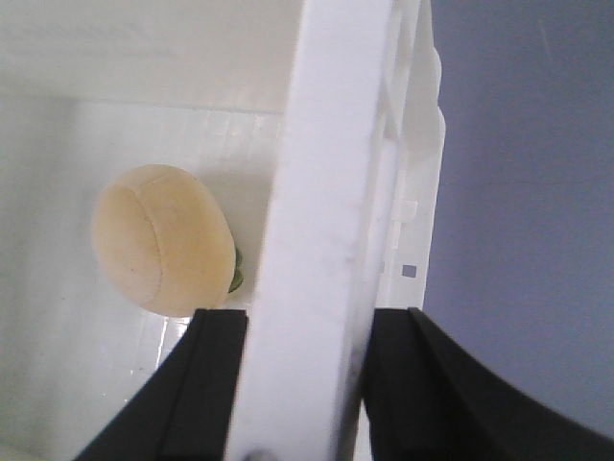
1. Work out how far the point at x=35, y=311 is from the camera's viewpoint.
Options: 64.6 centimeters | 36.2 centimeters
36.2 centimeters
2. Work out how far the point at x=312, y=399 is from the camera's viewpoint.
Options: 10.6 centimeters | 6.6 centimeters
6.6 centimeters
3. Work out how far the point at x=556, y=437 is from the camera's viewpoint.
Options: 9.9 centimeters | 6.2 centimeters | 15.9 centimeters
6.2 centimeters
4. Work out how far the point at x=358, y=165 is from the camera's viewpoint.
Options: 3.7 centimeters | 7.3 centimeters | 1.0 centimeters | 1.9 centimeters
7.3 centimeters
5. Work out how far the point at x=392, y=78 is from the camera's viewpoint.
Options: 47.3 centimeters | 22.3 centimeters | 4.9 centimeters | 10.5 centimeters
10.5 centimeters
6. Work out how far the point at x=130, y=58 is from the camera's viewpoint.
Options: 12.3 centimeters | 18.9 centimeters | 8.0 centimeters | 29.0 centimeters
29.0 centimeters
